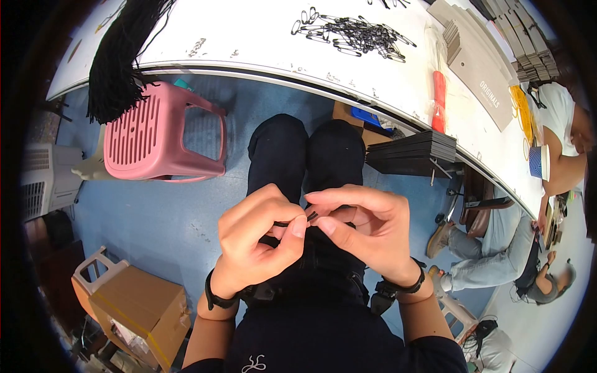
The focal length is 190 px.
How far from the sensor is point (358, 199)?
148 mm

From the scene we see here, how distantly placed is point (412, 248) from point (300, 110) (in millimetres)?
1029

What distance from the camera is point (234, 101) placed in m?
0.78

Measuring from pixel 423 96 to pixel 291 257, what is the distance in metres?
0.17

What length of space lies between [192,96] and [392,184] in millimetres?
968

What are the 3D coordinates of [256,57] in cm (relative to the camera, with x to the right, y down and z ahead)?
(-3.7, -9.6, 10.6)

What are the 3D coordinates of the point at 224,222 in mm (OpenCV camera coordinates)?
(-66, 22, 137)

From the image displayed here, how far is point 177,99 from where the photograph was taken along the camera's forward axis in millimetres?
379

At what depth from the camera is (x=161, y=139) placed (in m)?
0.35

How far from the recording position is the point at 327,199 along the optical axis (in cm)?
14.7

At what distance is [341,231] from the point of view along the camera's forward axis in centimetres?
14.8

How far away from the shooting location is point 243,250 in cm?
12.9

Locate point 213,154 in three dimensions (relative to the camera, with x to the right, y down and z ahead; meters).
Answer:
(-0.436, -0.182, 0.783)

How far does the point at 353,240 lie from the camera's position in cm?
14.6

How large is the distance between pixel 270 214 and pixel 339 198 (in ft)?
0.18

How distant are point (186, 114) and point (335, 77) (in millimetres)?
917

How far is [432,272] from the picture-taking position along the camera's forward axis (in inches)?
31.01
